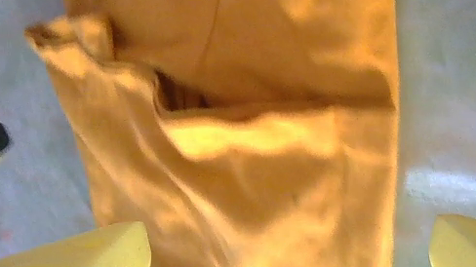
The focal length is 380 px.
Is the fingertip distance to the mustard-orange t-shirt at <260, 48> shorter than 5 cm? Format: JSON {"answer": false}
